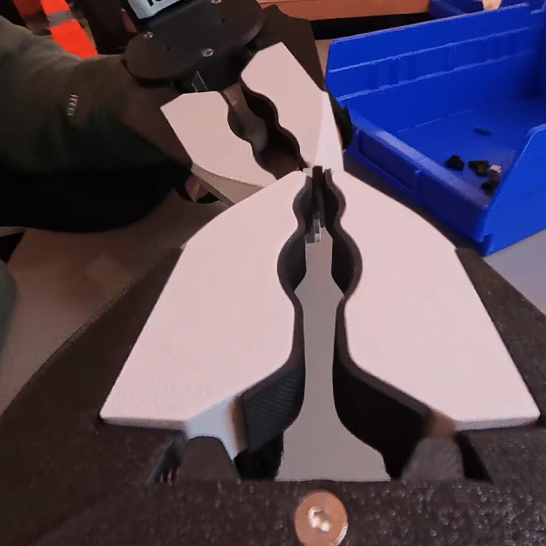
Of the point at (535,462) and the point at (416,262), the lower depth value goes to the point at (535,462).
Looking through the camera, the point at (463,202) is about 26.8 cm away.
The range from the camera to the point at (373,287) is 8.6 cm.
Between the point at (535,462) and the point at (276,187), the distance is 8.0 cm.
